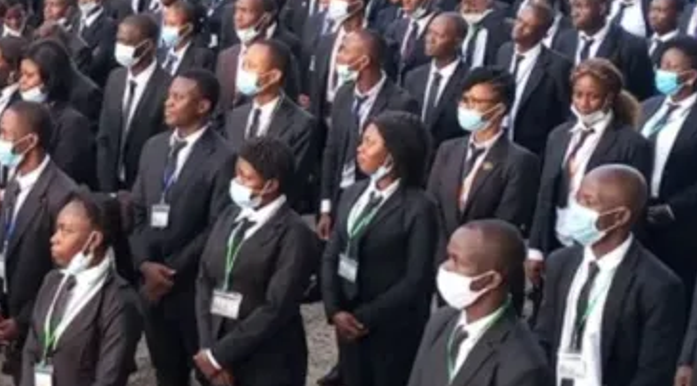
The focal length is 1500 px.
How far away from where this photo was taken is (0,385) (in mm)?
8215

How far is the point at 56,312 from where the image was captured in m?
5.24

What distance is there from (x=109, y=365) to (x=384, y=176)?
4.82 ft

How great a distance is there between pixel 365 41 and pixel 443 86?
71cm

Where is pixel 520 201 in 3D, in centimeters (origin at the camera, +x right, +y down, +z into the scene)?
(77, 4, 677)

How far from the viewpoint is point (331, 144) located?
7.89m

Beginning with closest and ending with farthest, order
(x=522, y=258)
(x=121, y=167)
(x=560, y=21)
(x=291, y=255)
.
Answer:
(x=522, y=258)
(x=291, y=255)
(x=121, y=167)
(x=560, y=21)

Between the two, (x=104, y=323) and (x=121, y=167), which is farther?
(x=121, y=167)

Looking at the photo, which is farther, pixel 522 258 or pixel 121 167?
pixel 121 167

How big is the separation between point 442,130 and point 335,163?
2.54 feet

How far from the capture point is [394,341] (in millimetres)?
6151

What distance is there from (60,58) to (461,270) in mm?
3878

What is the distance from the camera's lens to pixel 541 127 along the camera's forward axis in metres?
8.68

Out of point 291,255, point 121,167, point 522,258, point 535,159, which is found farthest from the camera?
point 121,167

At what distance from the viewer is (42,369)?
5235mm

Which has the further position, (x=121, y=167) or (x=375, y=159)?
(x=121, y=167)

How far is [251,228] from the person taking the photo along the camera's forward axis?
5756mm

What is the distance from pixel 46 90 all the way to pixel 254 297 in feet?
8.04

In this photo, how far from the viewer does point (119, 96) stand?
26.4 feet

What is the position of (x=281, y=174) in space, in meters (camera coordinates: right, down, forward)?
(-0.26, -0.07, 5.74)

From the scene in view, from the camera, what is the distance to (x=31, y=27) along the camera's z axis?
10.5 m

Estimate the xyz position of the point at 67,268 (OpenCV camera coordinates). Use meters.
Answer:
(-0.98, 0.26, 5.25)

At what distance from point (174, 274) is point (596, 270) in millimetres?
2205
